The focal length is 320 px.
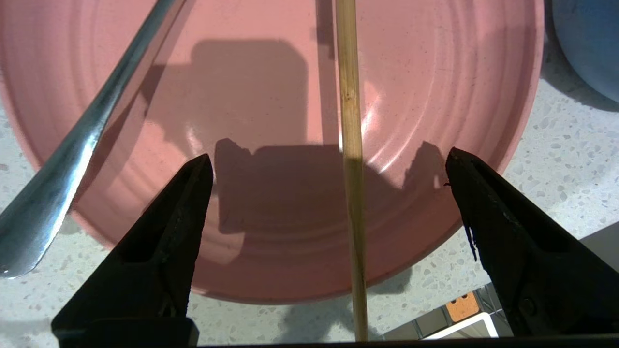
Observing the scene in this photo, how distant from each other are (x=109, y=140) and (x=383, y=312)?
156 mm

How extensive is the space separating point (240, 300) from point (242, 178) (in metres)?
0.054

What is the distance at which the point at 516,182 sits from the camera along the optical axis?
0.160 metres

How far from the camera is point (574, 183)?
0.530 ft

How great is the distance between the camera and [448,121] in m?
0.138

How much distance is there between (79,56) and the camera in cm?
14.0

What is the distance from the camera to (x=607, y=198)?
16.2 centimetres

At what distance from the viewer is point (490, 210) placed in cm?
8.9

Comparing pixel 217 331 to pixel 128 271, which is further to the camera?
pixel 217 331

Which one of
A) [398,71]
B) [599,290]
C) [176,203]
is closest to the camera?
[599,290]

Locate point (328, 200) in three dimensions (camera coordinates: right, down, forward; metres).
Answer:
(0.010, 0.011, 0.148)

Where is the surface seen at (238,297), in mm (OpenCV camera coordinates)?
(-28, 49, 128)

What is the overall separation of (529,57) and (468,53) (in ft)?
0.075

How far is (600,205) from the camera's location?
0.162 meters

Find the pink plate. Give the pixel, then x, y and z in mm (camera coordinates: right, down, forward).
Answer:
[271,96], at (-16, -37, 146)

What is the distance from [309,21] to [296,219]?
9.1 cm

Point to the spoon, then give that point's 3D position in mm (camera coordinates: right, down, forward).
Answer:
(72, 160), at (-86, -6, 116)

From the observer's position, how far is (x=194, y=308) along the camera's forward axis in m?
0.162

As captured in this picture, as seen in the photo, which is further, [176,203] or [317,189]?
[317,189]
